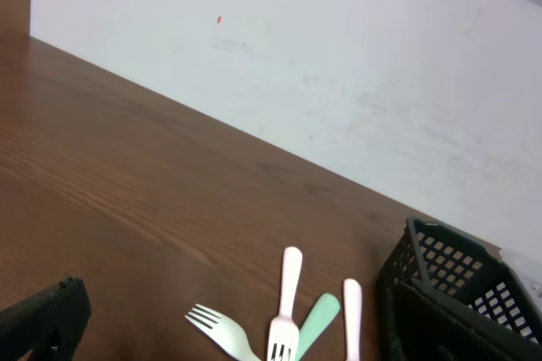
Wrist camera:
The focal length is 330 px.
Is the gripper currently to the right of the white fork at pixel 285,331, so that it must move left? (yes/no)
no
side-to-side offset of the black basket at pixel 437,256 from fingertips
right by 232 millimetres
What is the depth gap between the gripper fingertips and the white fork at pixel 285,331, along the approach direction only?
138 millimetres
How far does the hand have to reach forward to get level with the black basket at pixel 437,256?
229 millimetres
up/down in my cam frame to face the white fork at pixel 285,331
down
